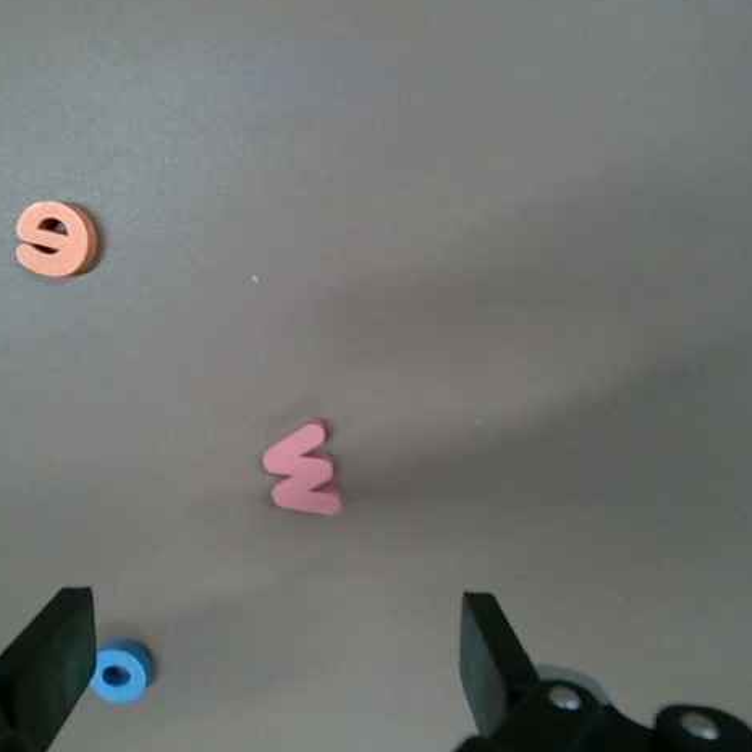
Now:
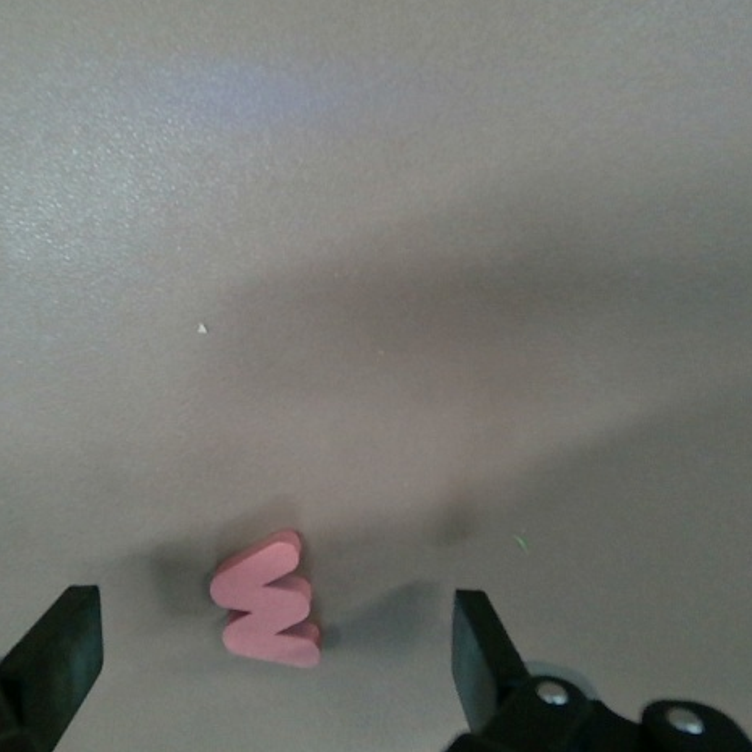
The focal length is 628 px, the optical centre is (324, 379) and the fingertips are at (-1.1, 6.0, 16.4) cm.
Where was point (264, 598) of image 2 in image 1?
[301, 465]
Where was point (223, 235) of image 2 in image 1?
[269, 213]
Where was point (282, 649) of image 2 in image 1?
[313, 502]
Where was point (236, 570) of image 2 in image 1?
[281, 445]
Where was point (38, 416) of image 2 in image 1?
[140, 344]
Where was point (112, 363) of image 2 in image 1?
[191, 304]
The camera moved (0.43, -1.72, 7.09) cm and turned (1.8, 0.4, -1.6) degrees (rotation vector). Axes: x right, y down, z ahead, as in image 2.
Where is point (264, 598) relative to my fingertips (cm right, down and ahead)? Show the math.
Match in image 1: (301, 465)
Lens distortion: small
Without the rotation = (301, 465) rotated by (-1.8, -0.4, 1.6) degrees = (294, 484)
Disparity in y = 484 − 598 = -114 px
Pixels from centre = 484 − 379 = 105 px
Depth = (focal length × move down − pixels from centre × move ahead) / disparity = (628 × (-1.72) − 105 × 7.09) / (-114) = (-1080.16 − 744.45) / (-114) = -1824.61 / (-114) = 16.0 cm
Right of the camera = (x − centre x) × depth / focal length = (264 − 324) × 16.0 / 628 = -1.5 cm
Down from the camera = (y − centre y) × depth / focal length = (598 − 379) × 16.0 / 628 = 5.6 cm
Offset = (right, down, depth) − fingertips = (-1.5, 5.6, 16.0) − (-1.1, 6.0, 16.4) = (-0.4, -0.4, -0.4) cm
Is that point where the fingertips would close? yes
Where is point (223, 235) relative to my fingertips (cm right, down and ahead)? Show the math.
Match in image 1: (269, 213)
Lens distortion: small
Without the rotation = (269, 213) rotated by (-1.8, -0.4, 1.6) degrees = (269, 232)
Disparity in x = 269 − 223 = 46 px
Pixels from centre = 269 − 324 = -55 px
Depth = (focal length × move right − pixels from centre × move ahead) / disparity = (628 × 0.43 − (-55) × 7.09) / 46 = (270.04 − (-389.95)) / 46 = 659.99 / 46 = 14.3 cm
Right of the camera = (x − centre x) × depth / focal length = (223 − 324) × 14.3 / 628 = -2.3 cm
Down from the camera = (y − centre y) × depth / focal length = (235 − 379) × 14.3 / 628 = -3.3 cm
Offset = (right, down, depth) − fingertips = (-2.3, -3.3, 14.3) − (-1.1, 6.0, 16.4) = (-1.2, -9.3, -2.1) cm
Is that point where the fingertips would close? no
